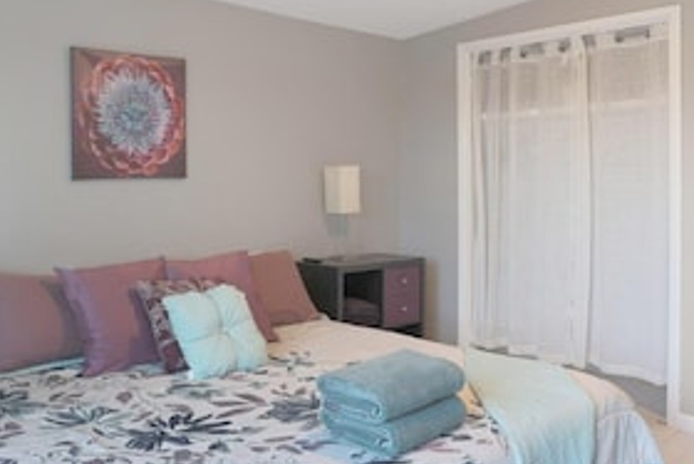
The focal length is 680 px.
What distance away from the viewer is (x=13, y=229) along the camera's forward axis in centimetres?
294

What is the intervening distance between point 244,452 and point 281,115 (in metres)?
2.57

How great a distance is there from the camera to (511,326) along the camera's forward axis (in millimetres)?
4429

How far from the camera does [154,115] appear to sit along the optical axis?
339 cm

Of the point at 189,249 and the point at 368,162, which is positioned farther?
the point at 368,162

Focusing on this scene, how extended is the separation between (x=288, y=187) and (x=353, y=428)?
94.9 inches

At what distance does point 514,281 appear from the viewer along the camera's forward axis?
4.39m

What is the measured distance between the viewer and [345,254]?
14.7 ft

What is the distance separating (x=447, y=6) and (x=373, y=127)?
954mm

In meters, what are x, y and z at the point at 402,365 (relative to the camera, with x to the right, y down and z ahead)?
(0.16, 0.38, 2.01)

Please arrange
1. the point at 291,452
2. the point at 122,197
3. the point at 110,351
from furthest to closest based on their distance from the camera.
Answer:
the point at 122,197 → the point at 110,351 → the point at 291,452

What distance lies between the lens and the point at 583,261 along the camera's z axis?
4027 mm

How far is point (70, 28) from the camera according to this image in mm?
3059

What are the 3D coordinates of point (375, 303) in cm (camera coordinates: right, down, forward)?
(16, 43, 419)

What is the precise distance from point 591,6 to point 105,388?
3.25 meters

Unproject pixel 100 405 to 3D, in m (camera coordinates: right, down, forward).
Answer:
(-0.81, 0.56, 2.20)

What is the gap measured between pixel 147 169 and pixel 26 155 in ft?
1.99

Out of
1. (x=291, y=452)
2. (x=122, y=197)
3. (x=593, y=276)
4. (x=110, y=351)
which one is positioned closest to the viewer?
(x=291, y=452)

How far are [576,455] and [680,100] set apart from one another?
2.22 meters

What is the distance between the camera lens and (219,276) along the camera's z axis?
3081 millimetres

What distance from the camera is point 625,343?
3.92 metres

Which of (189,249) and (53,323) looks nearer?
(53,323)

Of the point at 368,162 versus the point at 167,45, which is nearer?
the point at 167,45
